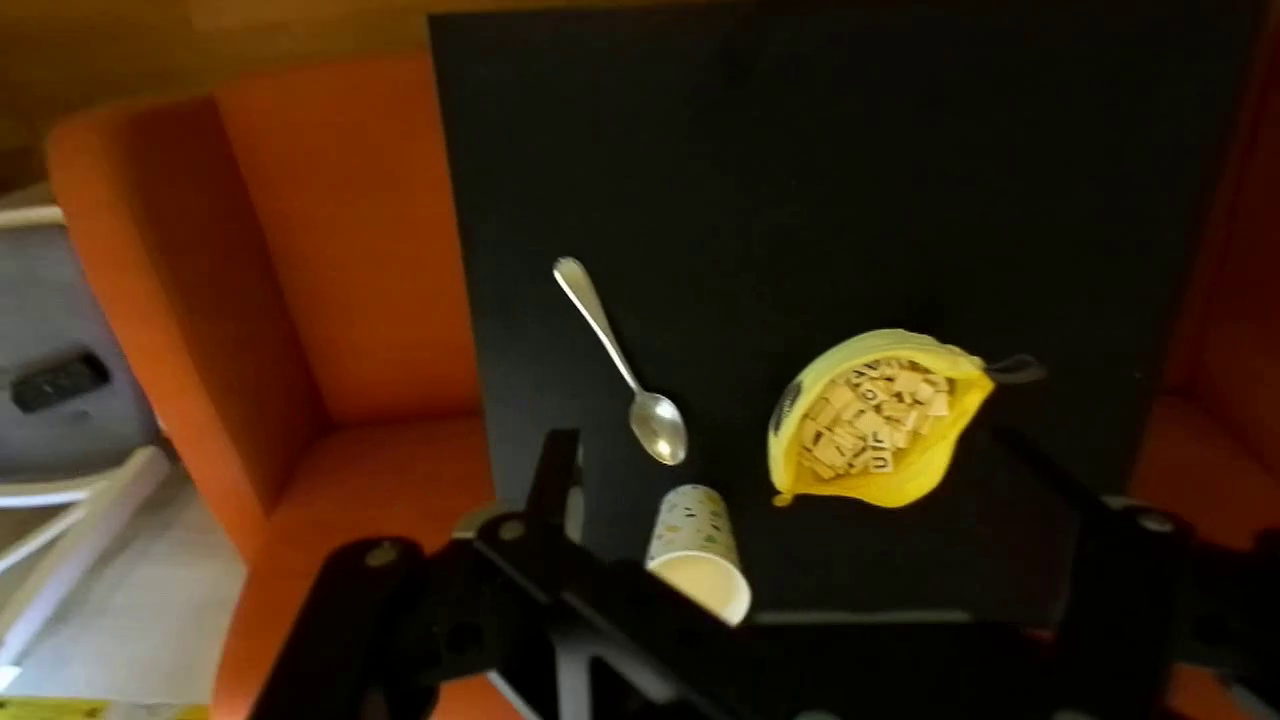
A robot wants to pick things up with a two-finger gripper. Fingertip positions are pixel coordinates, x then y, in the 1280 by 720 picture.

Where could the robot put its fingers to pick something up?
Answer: [[636, 445], [690, 402]]

